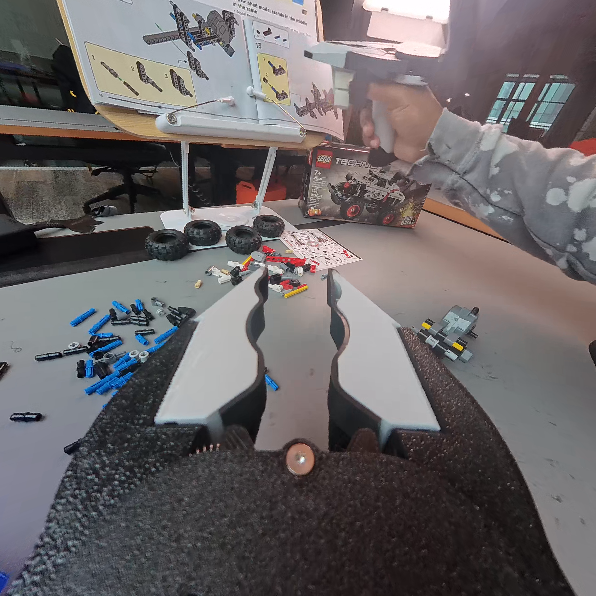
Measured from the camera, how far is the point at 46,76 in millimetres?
2338

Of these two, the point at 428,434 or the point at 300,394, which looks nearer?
the point at 428,434

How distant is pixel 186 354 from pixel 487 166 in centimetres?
37.6

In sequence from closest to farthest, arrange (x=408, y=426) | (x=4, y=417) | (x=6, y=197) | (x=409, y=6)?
(x=408, y=426) < (x=4, y=417) < (x=409, y=6) < (x=6, y=197)

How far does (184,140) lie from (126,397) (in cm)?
36.9

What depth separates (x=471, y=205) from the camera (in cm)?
32.6

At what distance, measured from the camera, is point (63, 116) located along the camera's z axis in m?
1.37

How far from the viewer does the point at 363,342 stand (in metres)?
0.09

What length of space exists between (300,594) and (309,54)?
446 mm

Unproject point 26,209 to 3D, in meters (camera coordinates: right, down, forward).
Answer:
(-2.025, -0.657, 1.868)

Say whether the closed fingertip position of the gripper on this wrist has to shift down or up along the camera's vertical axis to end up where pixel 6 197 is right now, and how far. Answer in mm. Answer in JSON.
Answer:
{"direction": "up", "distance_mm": 788}

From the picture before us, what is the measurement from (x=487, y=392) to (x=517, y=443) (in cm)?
4.7

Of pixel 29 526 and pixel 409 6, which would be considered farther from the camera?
pixel 409 6

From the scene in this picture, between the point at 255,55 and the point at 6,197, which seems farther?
the point at 6,197

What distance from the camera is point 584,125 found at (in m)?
3.35

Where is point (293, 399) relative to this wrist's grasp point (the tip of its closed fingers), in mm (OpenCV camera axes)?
(-4, 101, 61)

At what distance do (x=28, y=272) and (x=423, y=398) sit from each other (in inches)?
16.69

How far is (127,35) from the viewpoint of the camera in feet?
0.89

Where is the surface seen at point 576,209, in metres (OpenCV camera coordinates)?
(0.295, -0.094, 0.265)

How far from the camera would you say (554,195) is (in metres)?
0.27

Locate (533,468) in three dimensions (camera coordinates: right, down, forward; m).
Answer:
(0.181, 0.131, 0.193)

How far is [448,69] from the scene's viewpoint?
0.881 feet

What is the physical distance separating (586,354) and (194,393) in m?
0.46

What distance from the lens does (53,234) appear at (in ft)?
1.21

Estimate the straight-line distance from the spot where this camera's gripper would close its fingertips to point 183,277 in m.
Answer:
0.23

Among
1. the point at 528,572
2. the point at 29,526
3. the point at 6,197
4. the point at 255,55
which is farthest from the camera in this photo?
the point at 6,197

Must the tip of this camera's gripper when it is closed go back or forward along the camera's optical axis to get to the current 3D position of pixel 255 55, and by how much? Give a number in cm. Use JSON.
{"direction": "forward", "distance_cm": 19.0}
